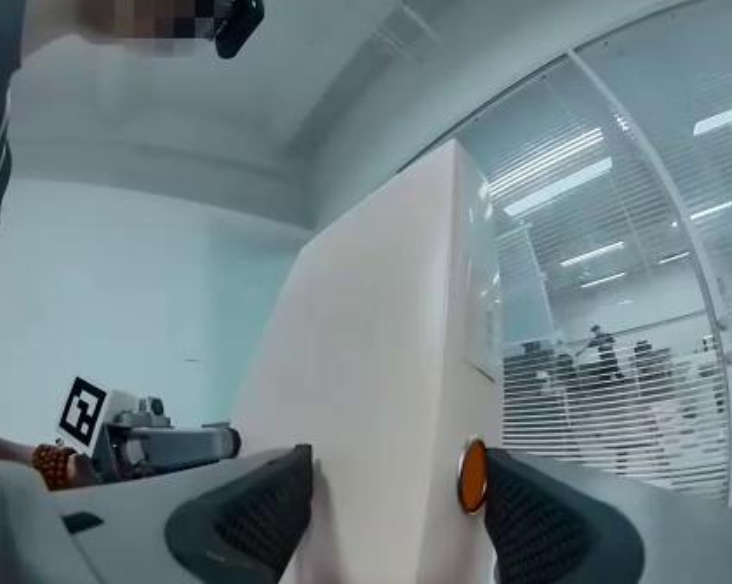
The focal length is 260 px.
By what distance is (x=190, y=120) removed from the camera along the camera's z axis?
6.356 ft

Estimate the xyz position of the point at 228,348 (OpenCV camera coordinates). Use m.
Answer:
(-0.895, 0.350, 1.589)

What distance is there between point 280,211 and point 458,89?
1623 mm

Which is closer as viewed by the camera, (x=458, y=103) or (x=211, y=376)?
(x=458, y=103)

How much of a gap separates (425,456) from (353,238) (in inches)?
4.67

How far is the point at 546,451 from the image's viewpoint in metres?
0.693

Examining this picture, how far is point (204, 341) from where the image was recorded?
1518 mm

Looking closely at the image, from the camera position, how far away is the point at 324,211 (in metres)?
2.182

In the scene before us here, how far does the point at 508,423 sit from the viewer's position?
0.835 meters

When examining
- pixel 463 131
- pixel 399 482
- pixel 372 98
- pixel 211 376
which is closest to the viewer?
pixel 399 482

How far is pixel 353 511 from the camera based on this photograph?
7.3 cm

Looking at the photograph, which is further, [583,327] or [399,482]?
[583,327]

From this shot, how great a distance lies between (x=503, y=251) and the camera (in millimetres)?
968

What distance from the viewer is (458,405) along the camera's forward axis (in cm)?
7.9

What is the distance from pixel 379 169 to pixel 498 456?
1800 mm

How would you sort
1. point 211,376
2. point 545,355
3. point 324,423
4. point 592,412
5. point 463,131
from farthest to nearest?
1. point 211,376
2. point 463,131
3. point 545,355
4. point 592,412
5. point 324,423

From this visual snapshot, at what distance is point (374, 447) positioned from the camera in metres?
0.082

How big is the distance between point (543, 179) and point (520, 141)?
0.729 feet

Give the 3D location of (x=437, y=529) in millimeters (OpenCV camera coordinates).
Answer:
(20, 69, 57)

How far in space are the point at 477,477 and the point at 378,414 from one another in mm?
42

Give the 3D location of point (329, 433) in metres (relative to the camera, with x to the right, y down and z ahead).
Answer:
(-0.016, 0.058, 0.098)

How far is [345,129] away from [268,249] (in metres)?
1.218
